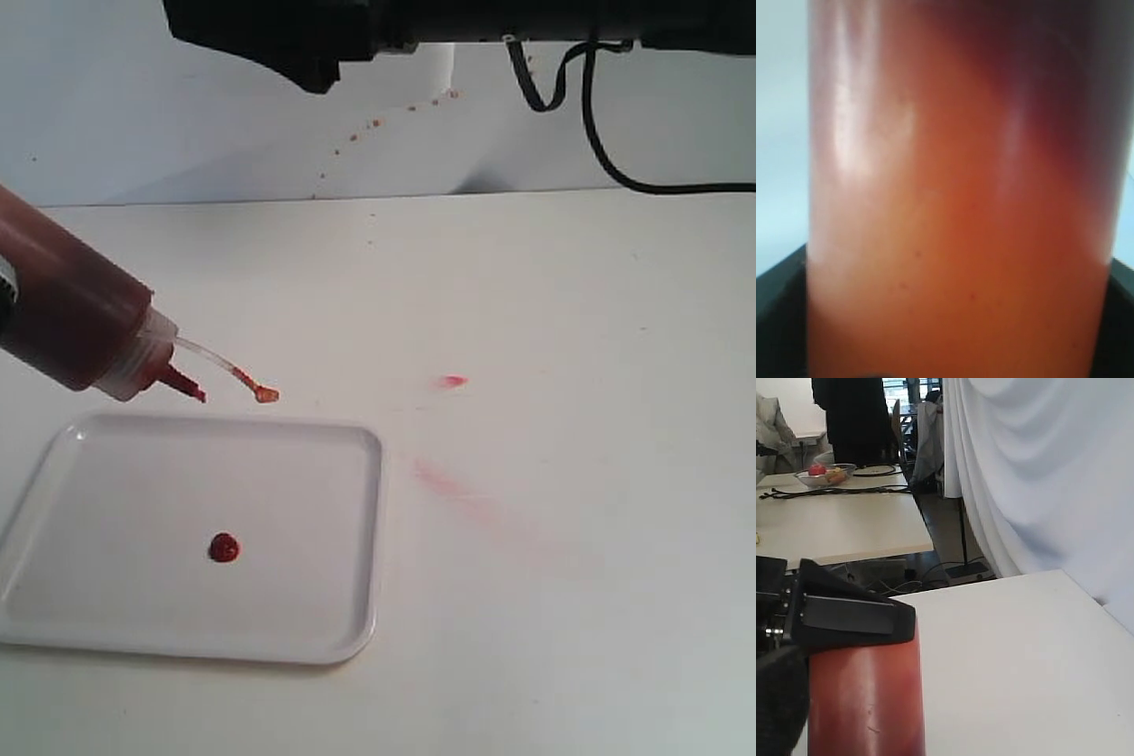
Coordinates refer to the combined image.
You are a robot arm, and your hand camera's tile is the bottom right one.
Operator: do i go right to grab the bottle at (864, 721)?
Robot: No
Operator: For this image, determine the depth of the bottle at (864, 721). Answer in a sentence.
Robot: The photo places the bottle at (864, 721) at a depth of 24.3 cm.
